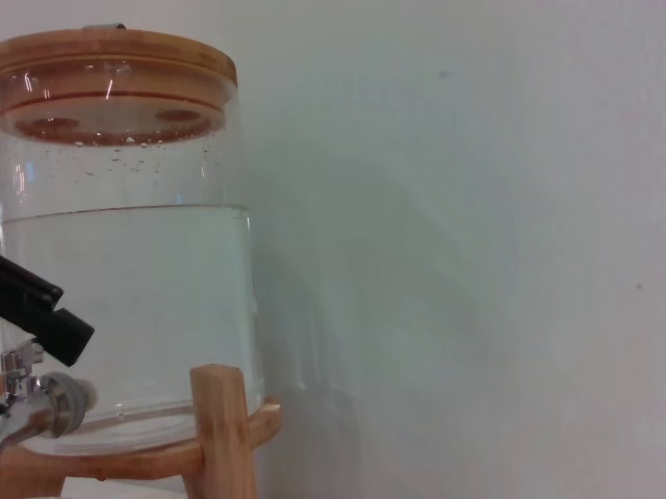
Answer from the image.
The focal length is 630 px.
[INFO] the jug located at column 136, row 301 depth (from camera): 34.7 centimeters
[INFO] the chrome faucet located at column 47, row 403 z distance from camera: 32.1 centimeters
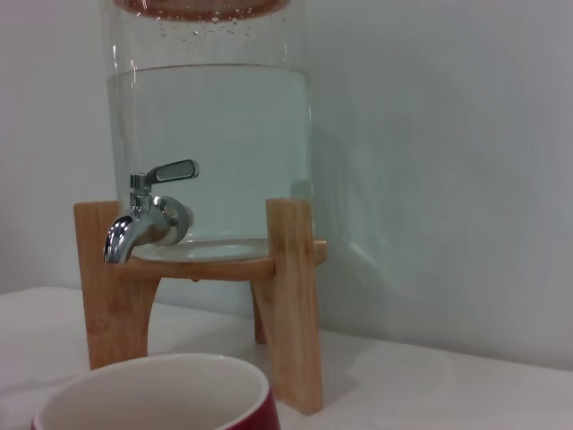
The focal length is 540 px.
[INFO] the spot at column 119, row 56 depth (from camera): 37.6 centimeters
[INFO] the chrome faucet located at column 148, row 220 z distance from camera: 34.4 centimeters
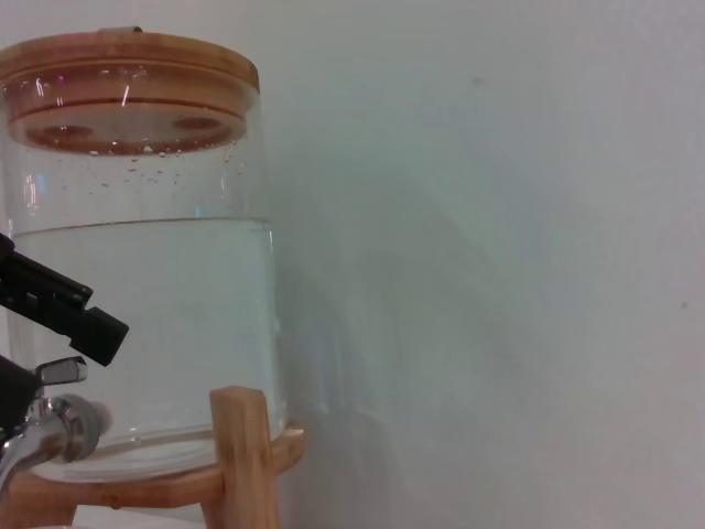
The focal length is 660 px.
[INFO] the small chrome faucet located at column 44, row 428 depth (from camera): 31.6 centimeters
[INFO] the spot at column 386, row 229 z distance from camera: 46.6 centimeters
